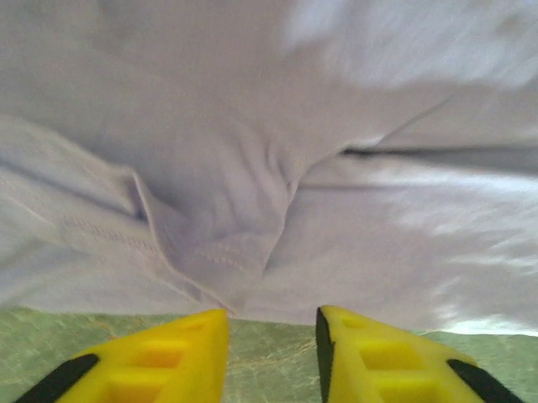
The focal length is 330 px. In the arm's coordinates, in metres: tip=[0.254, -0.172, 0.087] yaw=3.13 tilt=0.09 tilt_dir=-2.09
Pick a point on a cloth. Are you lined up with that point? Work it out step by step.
Cloth: at (189, 112)
Going straight down, the gripper lands at: (263, 218)
Offset right in the image ≈ -0.031 m
Offset up in the image ≈ 0.051 m
Image right, in the arm's axes = (cos(yaw), sin(yaw)) = (cos(3.13), sin(3.13)) = (-1.000, 0.012)
Image up, in the arm's axes = (-sin(yaw), cos(yaw)) = (-0.012, -1.000)
Move = offset right × image right + offset up × image up = -0.031 × (-1.000, 0.012) + 0.051 × (-0.012, -1.000) = (0.030, -0.051) m
New position = tip + move = (0.254, -0.172) + (0.030, -0.051) = (0.284, -0.223) m
Length of the move = √(0.030² + (-0.051)²) = 0.059 m
Lined up (within 0.02 m)? 0.059 ≥ 0.02, so no
